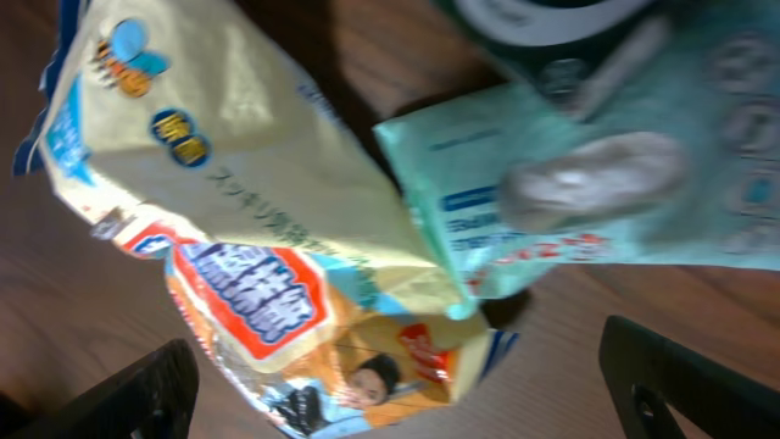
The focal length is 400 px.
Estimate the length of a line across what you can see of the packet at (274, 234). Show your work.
Real span ≈ 17.6 cm
Edges: (61, 25), (447, 404)
Span in the image = √((447 - 61)² + (404 - 25)²) = 541 px
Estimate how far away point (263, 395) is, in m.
0.16
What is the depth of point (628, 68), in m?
0.09
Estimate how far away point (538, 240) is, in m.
0.11
